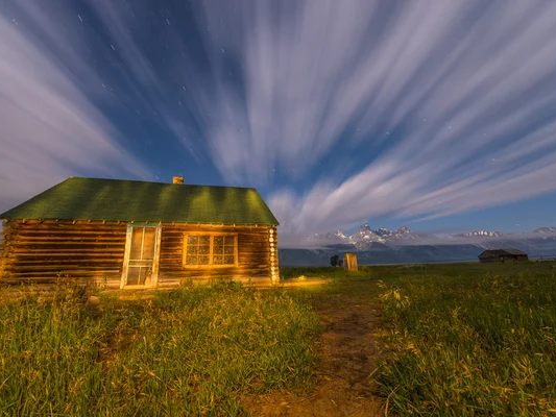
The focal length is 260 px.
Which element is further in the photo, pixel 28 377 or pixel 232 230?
pixel 232 230

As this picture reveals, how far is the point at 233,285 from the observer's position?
10.1 metres

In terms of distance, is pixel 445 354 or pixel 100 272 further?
pixel 100 272

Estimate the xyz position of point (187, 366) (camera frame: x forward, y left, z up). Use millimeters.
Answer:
(3693, 1289, -2240)

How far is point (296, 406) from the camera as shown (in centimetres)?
324

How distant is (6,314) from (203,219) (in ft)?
31.5

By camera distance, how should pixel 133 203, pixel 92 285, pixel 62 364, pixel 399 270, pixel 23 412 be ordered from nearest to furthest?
1. pixel 23 412
2. pixel 62 364
3. pixel 92 285
4. pixel 133 203
5. pixel 399 270

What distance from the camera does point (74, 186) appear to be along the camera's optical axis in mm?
15076

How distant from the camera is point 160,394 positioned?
10.5 ft

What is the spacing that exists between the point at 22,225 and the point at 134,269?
5.32 m

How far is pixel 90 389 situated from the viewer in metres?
3.19

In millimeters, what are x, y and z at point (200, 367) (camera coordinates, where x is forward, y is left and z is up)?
(3635, 1079, -2217)

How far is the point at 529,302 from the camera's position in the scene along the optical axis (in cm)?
594

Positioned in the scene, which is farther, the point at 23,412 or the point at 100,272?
the point at 100,272

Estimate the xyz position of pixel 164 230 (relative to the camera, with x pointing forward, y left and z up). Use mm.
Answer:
(13787, 6026, -1213)

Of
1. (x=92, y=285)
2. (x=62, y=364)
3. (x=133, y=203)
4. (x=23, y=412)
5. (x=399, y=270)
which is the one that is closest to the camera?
(x=23, y=412)

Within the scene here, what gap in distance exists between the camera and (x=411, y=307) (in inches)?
249

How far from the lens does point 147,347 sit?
4204 mm

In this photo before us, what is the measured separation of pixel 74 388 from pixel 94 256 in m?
11.6

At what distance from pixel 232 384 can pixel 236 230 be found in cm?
1156

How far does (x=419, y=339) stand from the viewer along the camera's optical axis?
14.1 feet

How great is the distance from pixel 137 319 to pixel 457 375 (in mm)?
5837

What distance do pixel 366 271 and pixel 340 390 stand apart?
2086 centimetres
